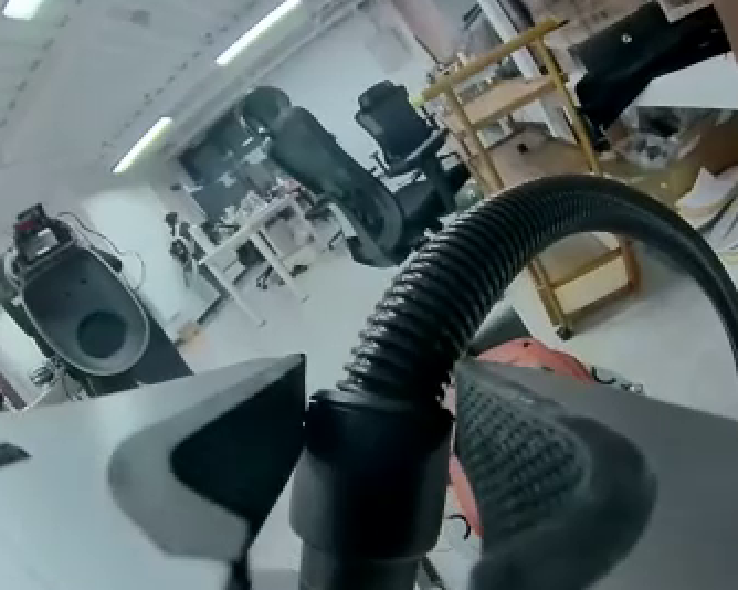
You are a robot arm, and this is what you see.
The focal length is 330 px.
What is the distance between the camera and pixel 356,255? Report lengths in m. 1.43 meters
Estimate depth: pixel 328,359. Report lengths in m. 1.81 meters
What's the camera depth reading for pixel 89,49? Report lengths in m. 1.86 meters
Depth to pixel 76,127, please. Report lengths in m. 2.73 meters
whether pixel 252,32 is farther from the viewer than pixel 538,321
Answer yes or no. Yes
